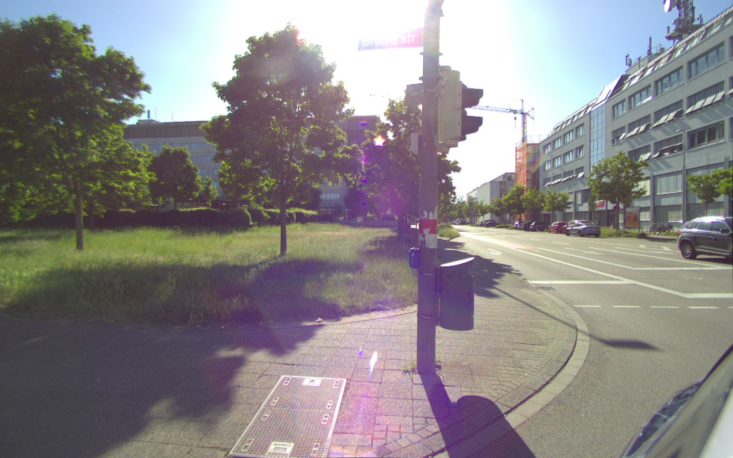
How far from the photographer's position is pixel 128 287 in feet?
22.5

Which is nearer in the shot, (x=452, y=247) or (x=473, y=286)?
(x=473, y=286)

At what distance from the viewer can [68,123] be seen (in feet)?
49.5

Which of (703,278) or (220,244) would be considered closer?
(703,278)

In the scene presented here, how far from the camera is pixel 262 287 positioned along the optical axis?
7.34 metres

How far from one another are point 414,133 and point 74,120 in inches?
616

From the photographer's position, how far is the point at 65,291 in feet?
21.7

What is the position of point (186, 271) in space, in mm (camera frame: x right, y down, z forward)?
(-3785, 966, 8190)

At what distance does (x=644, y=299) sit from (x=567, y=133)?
73.1 m

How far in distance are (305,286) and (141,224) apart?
36951mm

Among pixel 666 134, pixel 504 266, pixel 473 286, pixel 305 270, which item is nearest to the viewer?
pixel 473 286

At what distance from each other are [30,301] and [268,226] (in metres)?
34.6

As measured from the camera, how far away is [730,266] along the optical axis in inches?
487

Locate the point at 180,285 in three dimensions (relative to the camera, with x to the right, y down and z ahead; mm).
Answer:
(-3468, 1127, 7264)

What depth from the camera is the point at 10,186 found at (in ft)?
62.7

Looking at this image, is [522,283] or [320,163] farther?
[320,163]

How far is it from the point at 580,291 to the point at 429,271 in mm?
3645

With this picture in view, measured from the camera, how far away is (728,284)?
945cm

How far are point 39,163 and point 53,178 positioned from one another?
1497 mm

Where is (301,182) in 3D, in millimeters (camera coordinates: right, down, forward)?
(-2549, -1712, 15960)

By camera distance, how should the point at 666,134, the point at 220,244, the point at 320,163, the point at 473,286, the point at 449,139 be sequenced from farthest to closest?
1. the point at 666,134
2. the point at 220,244
3. the point at 320,163
4. the point at 473,286
5. the point at 449,139

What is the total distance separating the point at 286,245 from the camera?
19.7 meters

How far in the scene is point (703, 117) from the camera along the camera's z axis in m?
37.5
